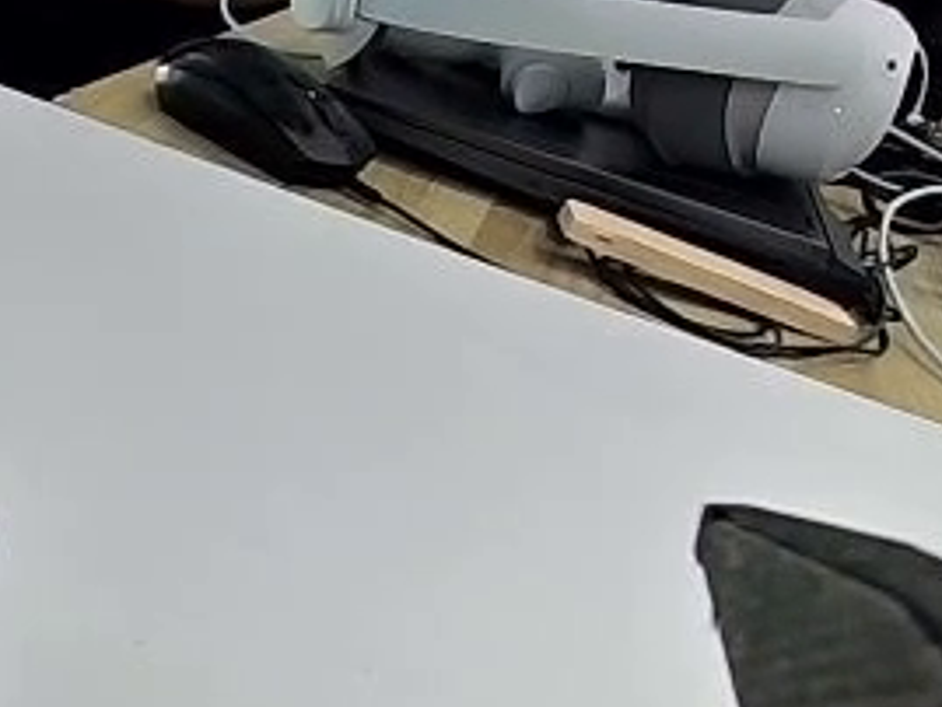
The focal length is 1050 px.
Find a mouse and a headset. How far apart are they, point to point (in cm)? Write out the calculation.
Mouse: at (229, 85), depth: about 45.7 cm
Headset: at (751, 68), depth: about 45.6 cm
Gap across the image: about 22.4 cm
Depth gap = 45.7 - 45.6 = 0.1 cm
Distance = sqrt(gap across the image^2 + depth gap^2) = sqrt(22.4^2 + 0.1^2) = 22.4 cm
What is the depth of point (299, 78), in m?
0.472
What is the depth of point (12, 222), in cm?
33.9
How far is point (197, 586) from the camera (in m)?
0.223
